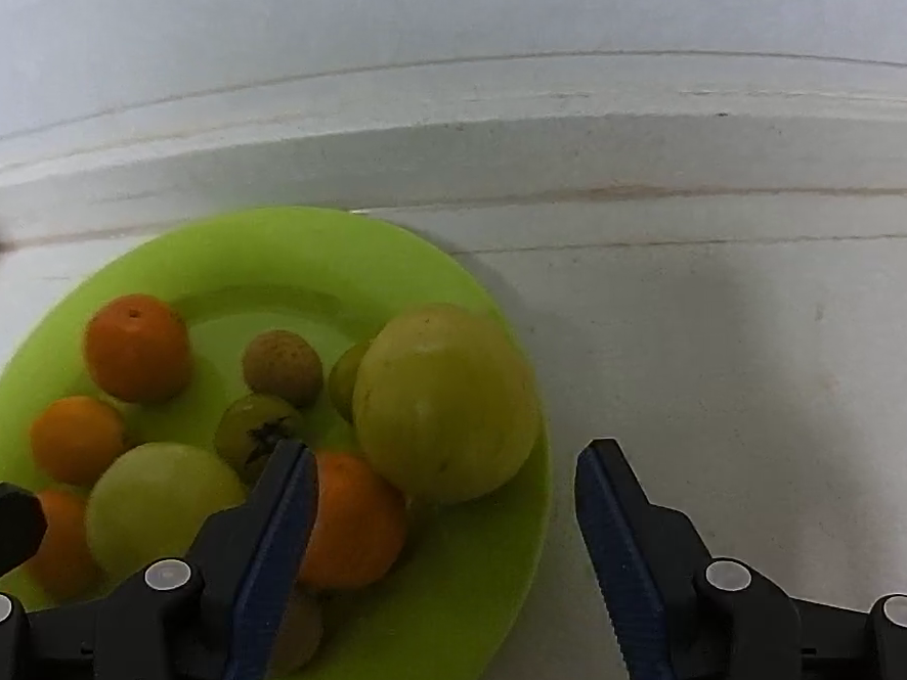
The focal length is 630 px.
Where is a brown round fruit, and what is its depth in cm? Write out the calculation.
Pixel: (281, 363)
Opposite edges: (243, 351), (323, 380)
Apparent size = √((323 - 243)² + (380 - 351)²) = 85 px
Actual size ≈ 2.9 cm
Depth = focal length × actual size / apparent size = 630 × 2.9 / 85 = 21.5 cm
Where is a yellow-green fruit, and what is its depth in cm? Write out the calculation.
Pixel: (445, 404)
Opposite edges: (424, 306), (463, 500)
Apparent size = √((463 - 424)² + (500 - 306)²) = 198 px
Actual size ≈ 5.1 cm
Depth = focal length × actual size / apparent size = 630 × 5.1 / 198 = 16.2 cm
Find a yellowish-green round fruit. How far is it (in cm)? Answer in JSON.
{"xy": [156, 497], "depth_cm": 14.9}
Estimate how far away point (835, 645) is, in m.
0.06
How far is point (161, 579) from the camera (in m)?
0.07
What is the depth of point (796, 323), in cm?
21.7
